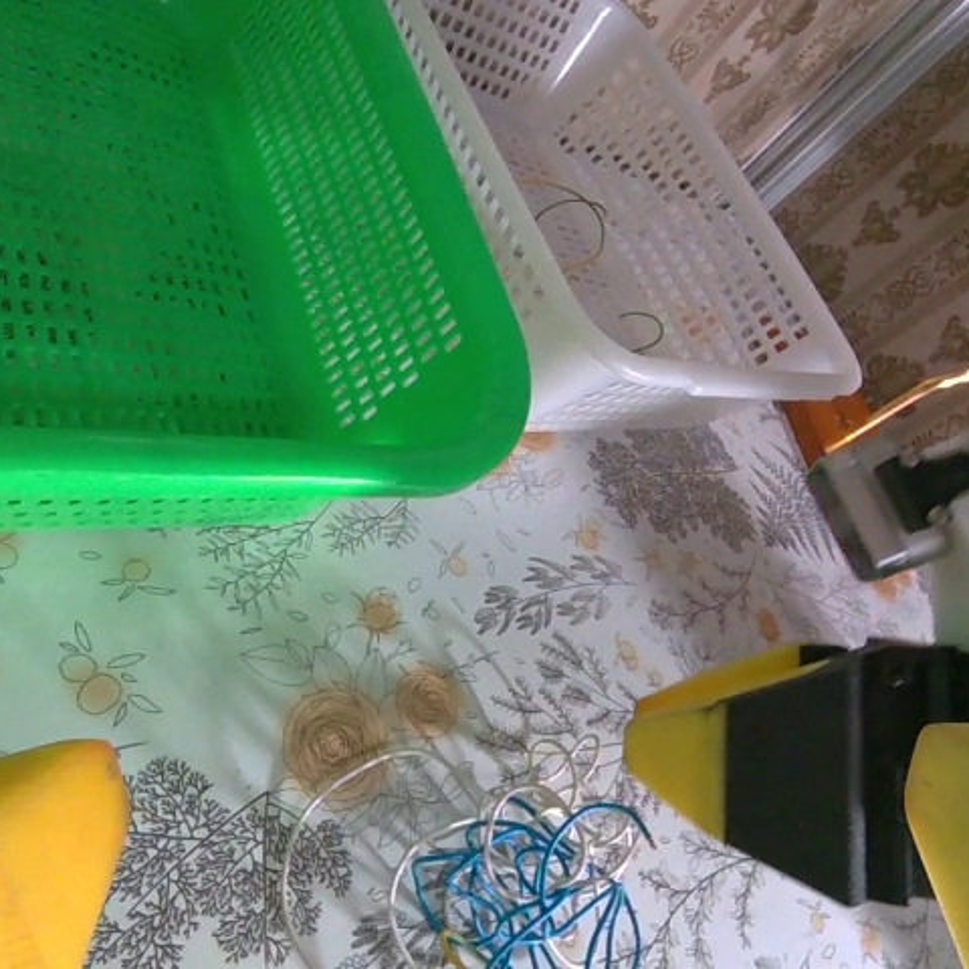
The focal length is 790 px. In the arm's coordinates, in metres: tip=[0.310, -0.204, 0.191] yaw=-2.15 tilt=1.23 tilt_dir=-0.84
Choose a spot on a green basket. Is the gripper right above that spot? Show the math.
Green basket: pixel (176, 281)
Going straight down, the gripper lands: below the picture
Gap right in the picture ≈ -0.054 m
Gap up in the picture ≈ 0.240 m
Picture right, in the arm's axes = (cos(yaw), sin(yaw)) = (cos(-2.15), sin(-2.15)) = (-0.547, -0.837)
Picture up, in the arm's axes = (-sin(yaw), cos(yaw)) = (0.837, -0.547)
Move = gap right × picture right + gap up × picture up = -0.054 × (-0.547, -0.837) + 0.240 × (0.837, -0.547) = (0.230, -0.086) m
Target = tip + move = (0.310, -0.204) + (0.230, -0.086) = (0.540, -0.290) m
Distance to move = √(0.230² + (-0.086)²) = 0.246 m
Lined up (within 0.02 m)? 0.246 ≥ 0.02, so no
